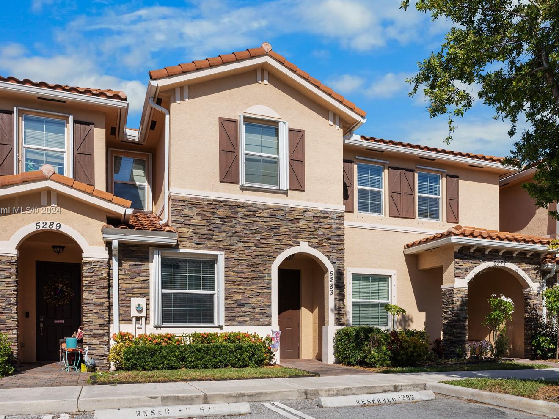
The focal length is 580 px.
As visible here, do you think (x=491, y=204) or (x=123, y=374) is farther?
(x=491, y=204)

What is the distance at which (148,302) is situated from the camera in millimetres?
13100

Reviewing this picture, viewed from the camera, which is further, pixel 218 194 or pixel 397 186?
pixel 397 186

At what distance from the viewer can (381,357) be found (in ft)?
46.9

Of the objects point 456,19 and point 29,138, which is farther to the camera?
point 29,138

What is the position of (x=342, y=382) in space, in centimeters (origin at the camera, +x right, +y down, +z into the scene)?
(118, 328, 1106)

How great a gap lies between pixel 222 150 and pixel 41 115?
4.47m

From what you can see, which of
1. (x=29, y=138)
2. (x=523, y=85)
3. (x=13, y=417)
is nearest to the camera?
(x=13, y=417)

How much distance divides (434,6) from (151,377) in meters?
8.76

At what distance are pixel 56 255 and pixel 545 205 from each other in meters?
11.6

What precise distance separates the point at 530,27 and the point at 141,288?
942 cm

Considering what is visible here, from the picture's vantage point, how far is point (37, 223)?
39.8ft

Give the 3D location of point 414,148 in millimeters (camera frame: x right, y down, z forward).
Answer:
(4110, -1864, 17809)

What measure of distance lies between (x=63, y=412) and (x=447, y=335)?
10.7 m

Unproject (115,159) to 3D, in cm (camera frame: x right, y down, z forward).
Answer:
(-473, -144, 1668)

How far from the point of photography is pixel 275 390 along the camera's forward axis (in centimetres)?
988

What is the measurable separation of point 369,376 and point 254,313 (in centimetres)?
338

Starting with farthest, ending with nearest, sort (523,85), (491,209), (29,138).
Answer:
(491,209), (29,138), (523,85)

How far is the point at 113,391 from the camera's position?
952 cm

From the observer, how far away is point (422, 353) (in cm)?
1476

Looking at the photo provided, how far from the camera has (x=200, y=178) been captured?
556 inches

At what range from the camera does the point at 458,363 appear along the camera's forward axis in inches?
586

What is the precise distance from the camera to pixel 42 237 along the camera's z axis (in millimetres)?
13812
